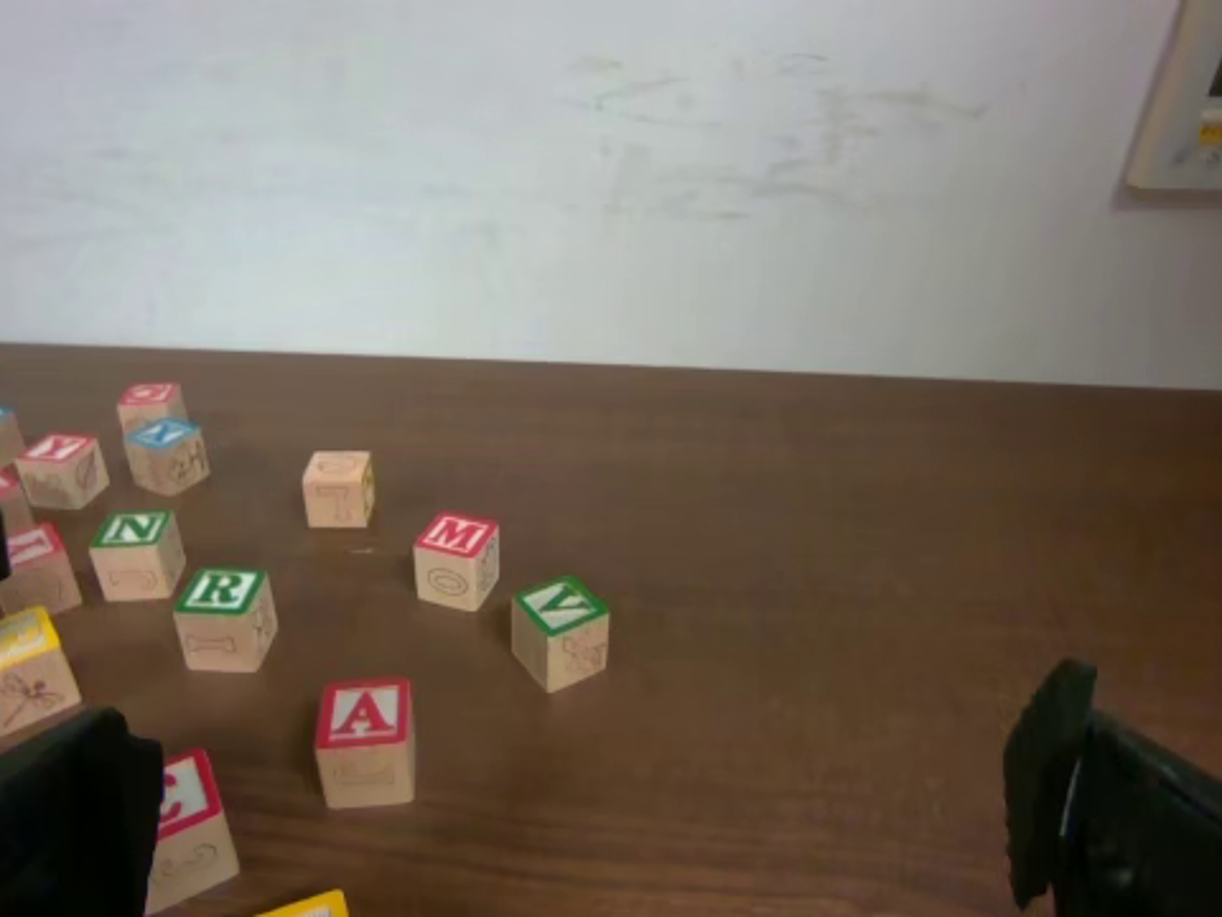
Compute the norm of the vector from the block at x=14, y=653 to the cube at x=561, y=615. Use centimeters. No need to be exact. Answer: I'd say 21 centimetres.
To grasp the cube at x=561, y=615, what opening width is needed (centimeters)? No need to be exact. Answer: The cube at x=561, y=615: about 4 centimetres.
